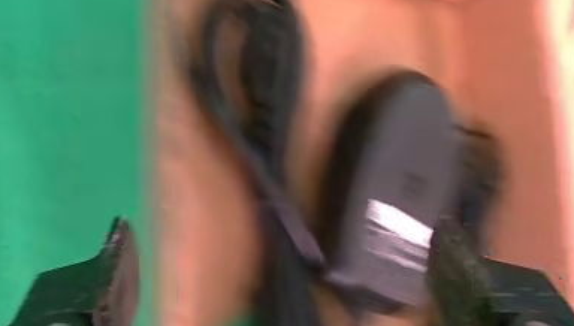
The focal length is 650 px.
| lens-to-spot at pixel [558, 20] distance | 0.327 m |
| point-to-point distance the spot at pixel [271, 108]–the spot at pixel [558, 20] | 0.155 m |
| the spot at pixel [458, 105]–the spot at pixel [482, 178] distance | 0.045 m |
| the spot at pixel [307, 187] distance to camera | 0.289 m |
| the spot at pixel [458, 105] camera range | 0.348 m |
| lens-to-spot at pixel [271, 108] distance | 0.267 m |
